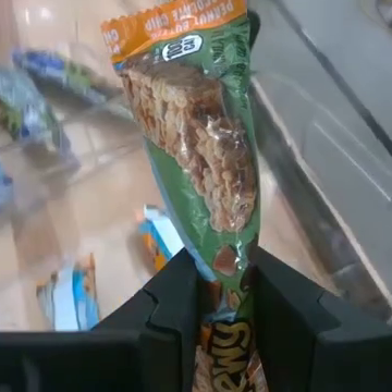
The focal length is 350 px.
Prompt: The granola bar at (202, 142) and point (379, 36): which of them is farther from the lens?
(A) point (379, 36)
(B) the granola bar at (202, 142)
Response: A

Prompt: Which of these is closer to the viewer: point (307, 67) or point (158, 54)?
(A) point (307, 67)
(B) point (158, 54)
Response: B

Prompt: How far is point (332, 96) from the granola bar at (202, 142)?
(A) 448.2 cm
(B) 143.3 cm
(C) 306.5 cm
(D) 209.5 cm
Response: D

